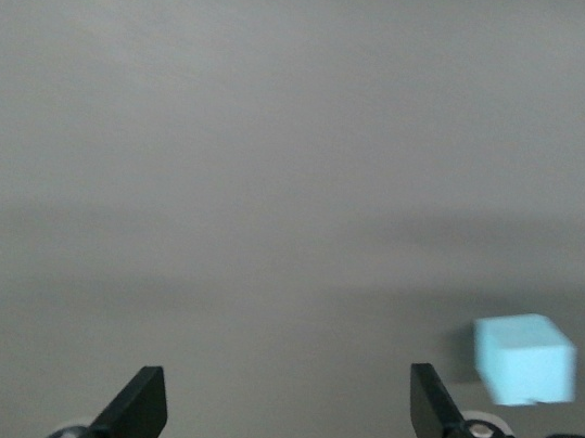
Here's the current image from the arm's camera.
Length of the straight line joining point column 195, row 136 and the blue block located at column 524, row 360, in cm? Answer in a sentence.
The Euclidean distance from point column 195, row 136 to the blue block located at column 524, row 360 measures 35.6 cm.

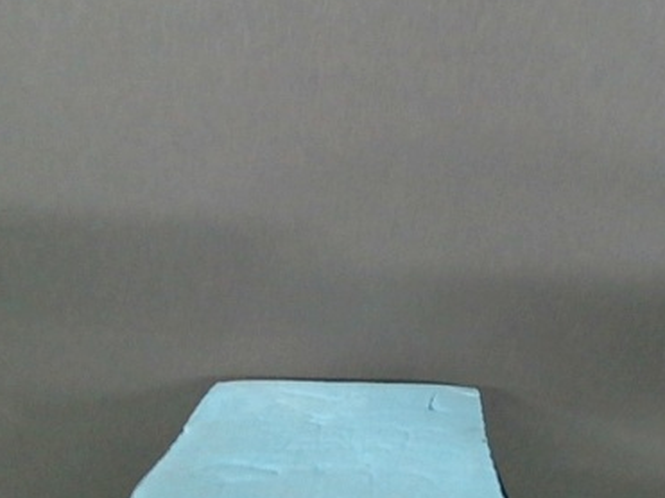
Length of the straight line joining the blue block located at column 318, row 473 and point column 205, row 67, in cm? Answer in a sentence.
The Euclidean distance from the blue block located at column 318, row 473 to point column 205, row 67 measures 8.7 cm.

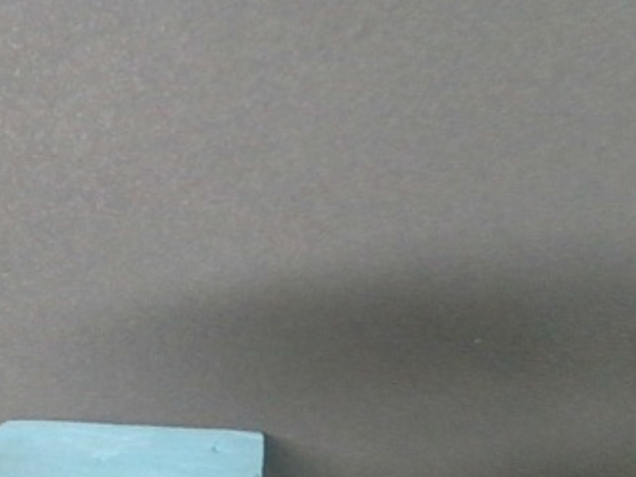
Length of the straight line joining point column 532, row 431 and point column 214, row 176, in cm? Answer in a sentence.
The Euclidean distance from point column 532, row 431 to point column 214, row 176 measures 9.4 cm.

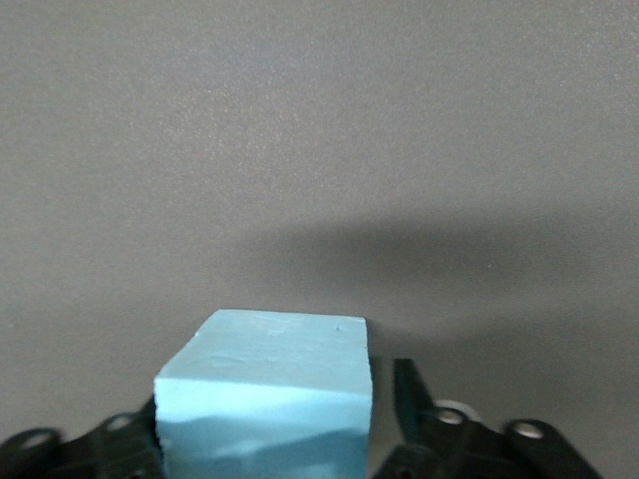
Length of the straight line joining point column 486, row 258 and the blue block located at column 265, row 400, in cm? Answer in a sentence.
The Euclidean distance from point column 486, row 258 to the blue block located at column 265, row 400 measures 10.1 cm.

